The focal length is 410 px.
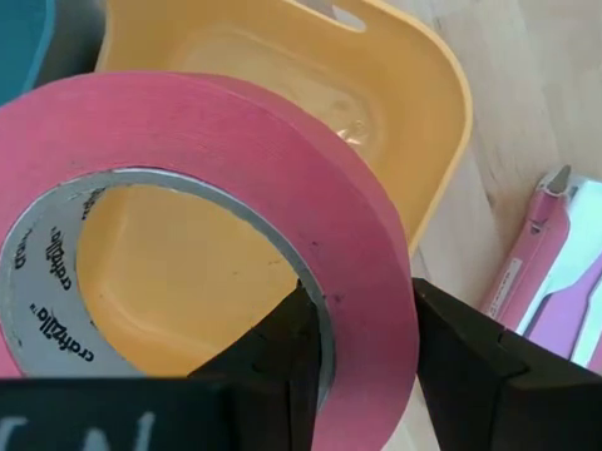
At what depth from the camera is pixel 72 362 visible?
111 mm

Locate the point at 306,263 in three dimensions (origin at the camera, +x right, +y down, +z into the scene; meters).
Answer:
(0.001, 0.007, 0.077)

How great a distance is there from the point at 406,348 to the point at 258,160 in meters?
0.047

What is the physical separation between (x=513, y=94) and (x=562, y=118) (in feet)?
0.105

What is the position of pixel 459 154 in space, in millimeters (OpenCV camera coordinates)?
(56, -25, 139)

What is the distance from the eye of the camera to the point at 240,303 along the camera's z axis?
0.772 ft

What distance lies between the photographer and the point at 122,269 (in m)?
0.234

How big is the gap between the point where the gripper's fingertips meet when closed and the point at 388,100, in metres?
0.130

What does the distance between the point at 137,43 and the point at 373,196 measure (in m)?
0.137

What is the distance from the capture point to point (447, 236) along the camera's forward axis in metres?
0.228

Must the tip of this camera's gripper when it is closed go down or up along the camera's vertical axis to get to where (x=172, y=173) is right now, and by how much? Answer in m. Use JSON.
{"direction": "up", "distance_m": 0.030}

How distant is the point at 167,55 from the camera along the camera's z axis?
199mm

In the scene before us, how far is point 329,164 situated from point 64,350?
0.088 metres

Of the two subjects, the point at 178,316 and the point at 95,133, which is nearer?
the point at 95,133

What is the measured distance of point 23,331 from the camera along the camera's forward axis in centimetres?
9.7

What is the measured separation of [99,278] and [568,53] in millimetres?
284

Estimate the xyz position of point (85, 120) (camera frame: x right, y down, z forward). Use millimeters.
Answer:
(-38, -19, 76)

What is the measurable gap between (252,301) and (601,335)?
0.191 metres

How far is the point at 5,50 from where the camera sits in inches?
8.30

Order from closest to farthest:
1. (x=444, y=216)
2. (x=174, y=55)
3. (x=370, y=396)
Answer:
1. (x=370, y=396)
2. (x=174, y=55)
3. (x=444, y=216)

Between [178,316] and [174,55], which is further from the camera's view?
[178,316]

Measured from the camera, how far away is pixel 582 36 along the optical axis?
0.679 feet

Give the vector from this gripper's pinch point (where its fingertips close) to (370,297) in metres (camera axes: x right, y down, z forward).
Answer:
(-0.005, -0.006, -0.030)

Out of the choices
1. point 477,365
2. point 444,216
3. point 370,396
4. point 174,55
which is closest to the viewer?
point 477,365

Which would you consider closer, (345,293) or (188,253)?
(345,293)

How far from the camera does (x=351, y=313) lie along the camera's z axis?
0.079 metres

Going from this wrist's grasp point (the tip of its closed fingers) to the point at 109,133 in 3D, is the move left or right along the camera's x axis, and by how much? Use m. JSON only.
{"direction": "left", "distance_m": 0.053}
